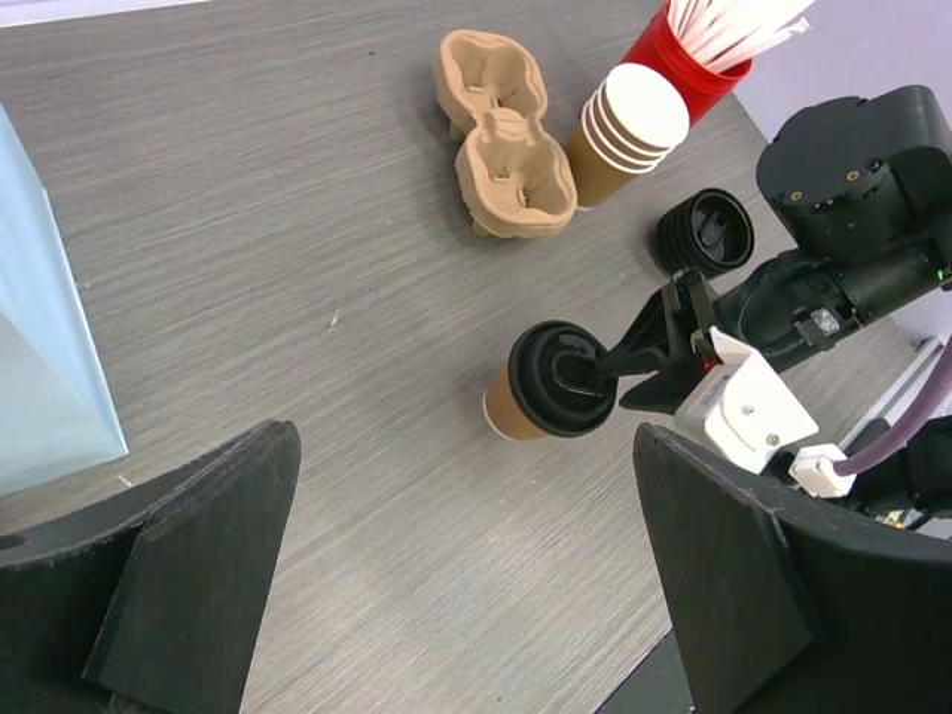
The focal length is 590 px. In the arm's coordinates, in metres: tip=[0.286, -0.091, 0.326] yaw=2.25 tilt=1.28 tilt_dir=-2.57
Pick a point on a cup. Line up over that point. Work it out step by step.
Cup: pixel (546, 393)
Going straight down, the gripper lands at: (317, 538)
Offset right in the image ~ 0.136 m
Offset up in the image ~ 0.094 m
Image right, in the arm's axes = (cos(yaw), sin(yaw)) = (cos(2.25), sin(2.25)) = (-0.628, 0.778)
Image up, in the arm's axes = (-sin(yaw), cos(yaw)) = (-0.778, -0.628)
Move = offset right * image right + offset up * image up = 0.136 * (-0.628, 0.778) + 0.094 * (-0.778, -0.628) = (-0.159, 0.047) m
New position = tip + move = (0.286, -0.091) + (-0.159, 0.047) = (0.127, -0.044) m
Distance to move = sqrt((-0.159)**2 + 0.047**2) = 0.166 m
Lined up before the move (within 0.02 m)? 0.166 >= 0.02, so no
